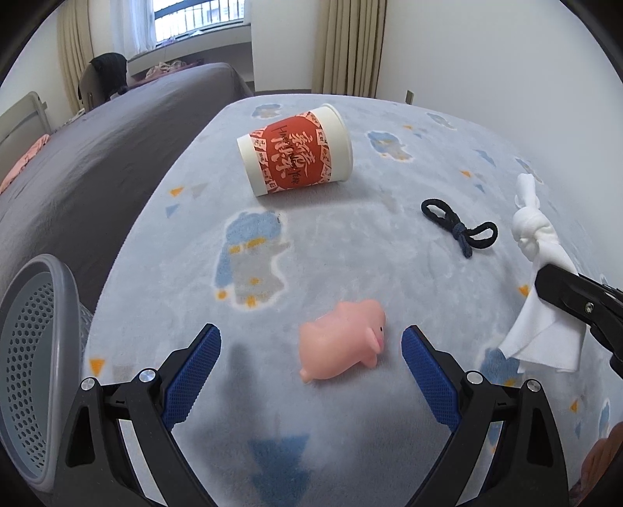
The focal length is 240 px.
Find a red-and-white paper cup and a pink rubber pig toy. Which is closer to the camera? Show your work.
Red-and-white paper cup: at (297, 154), depth: about 16.2 cm
Pink rubber pig toy: at (343, 337), depth: about 9.9 cm
Compare the depths: 9.9 < 16.2
Answer: pink rubber pig toy
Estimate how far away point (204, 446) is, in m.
0.087
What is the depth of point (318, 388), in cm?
11.2
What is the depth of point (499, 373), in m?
0.110
